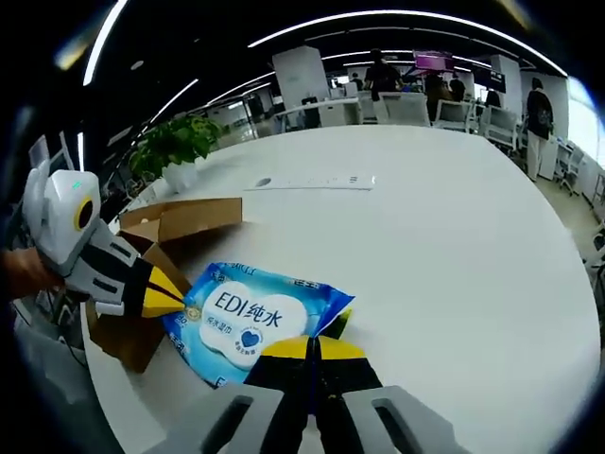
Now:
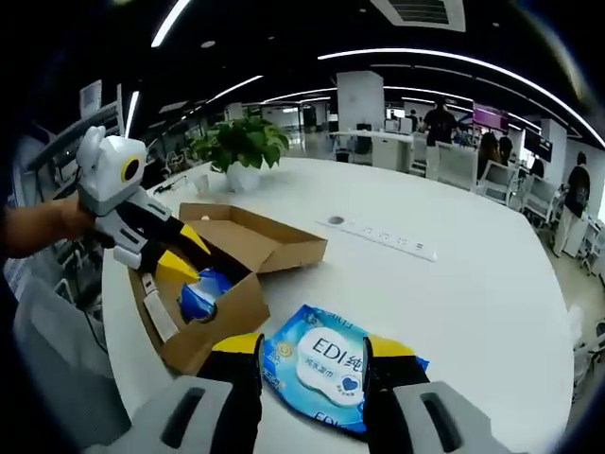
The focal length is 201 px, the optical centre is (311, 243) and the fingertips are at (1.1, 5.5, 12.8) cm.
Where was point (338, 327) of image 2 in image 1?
[244, 277]
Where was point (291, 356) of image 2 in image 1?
[200, 319]
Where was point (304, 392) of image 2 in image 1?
[206, 355]
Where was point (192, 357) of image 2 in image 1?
[122, 340]
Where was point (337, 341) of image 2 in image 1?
[239, 292]
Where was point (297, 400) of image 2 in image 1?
[199, 365]
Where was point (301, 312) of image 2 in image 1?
[207, 272]
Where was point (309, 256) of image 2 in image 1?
[220, 217]
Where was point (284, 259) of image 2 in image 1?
[185, 224]
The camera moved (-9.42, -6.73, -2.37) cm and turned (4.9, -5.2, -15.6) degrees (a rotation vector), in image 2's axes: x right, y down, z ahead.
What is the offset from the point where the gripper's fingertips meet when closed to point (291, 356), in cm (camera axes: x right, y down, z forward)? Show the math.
Match in image 1: (200, 319)
Lens distortion: too large to triangulate
Estimated depth ~ 19.3 cm
Right of the camera ~ -2.2 cm
Down from the camera ~ 12.3 cm
From the fingertips = (right, down, depth) - fingertips = (-2.2, 12.3, 19.3) - (1.1, 5.5, 12.8) = (-3.3, 6.8, 6.5) cm
Between the fingers? no
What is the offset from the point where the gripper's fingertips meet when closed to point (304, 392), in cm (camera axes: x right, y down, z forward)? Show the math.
Match in image 1: (206, 355)
Lens distortion: too large to triangulate
Estimated depth ~ 15.8 cm
Right of the camera ~ -0.6 cm
Down from the camera ~ 14.8 cm
From the fingertips = (right, down, depth) - fingertips = (-0.6, 14.8, 15.8) - (1.1, 5.5, 12.8) = (-1.7, 9.3, 3.0) cm
Between the fingers? no
